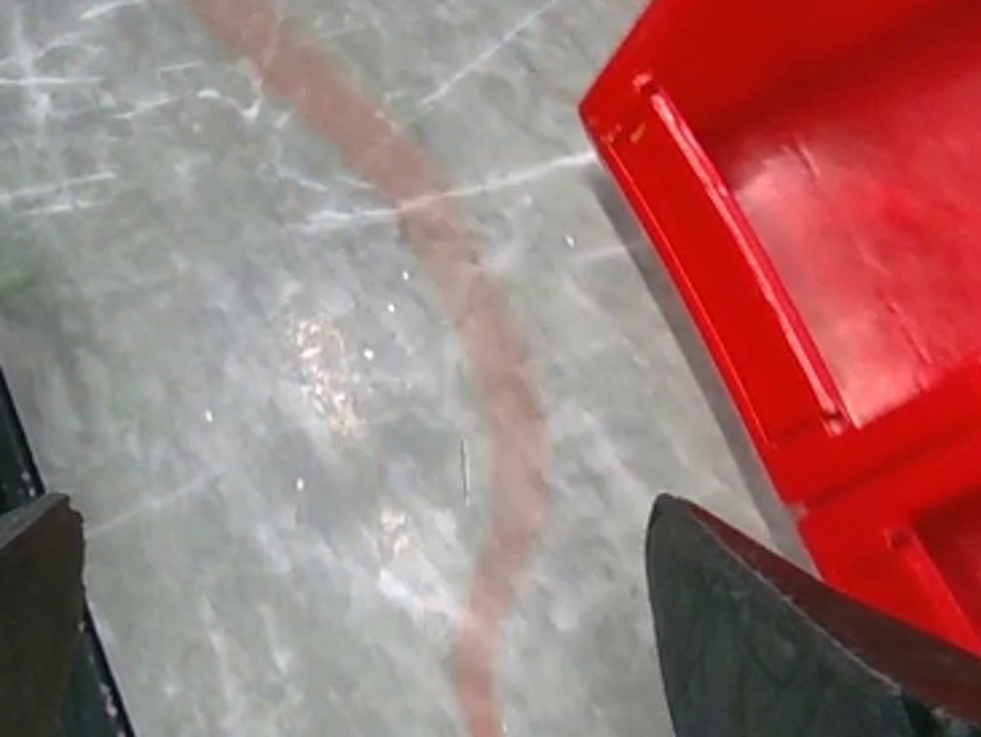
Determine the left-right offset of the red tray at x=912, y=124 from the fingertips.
From here, 142 mm right.
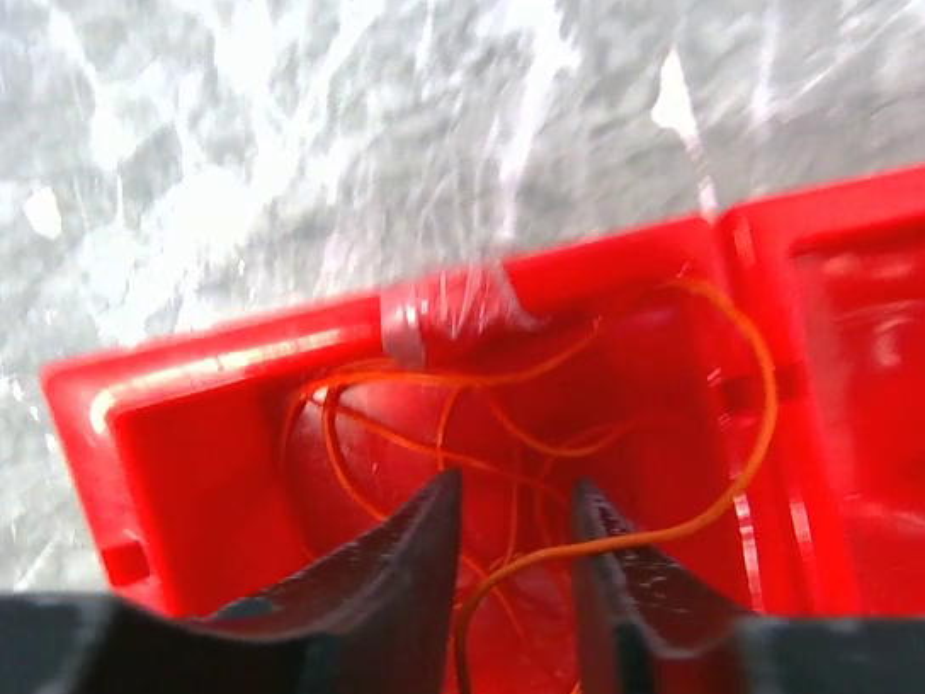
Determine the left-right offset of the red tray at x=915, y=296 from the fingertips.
From here, 124 mm right.
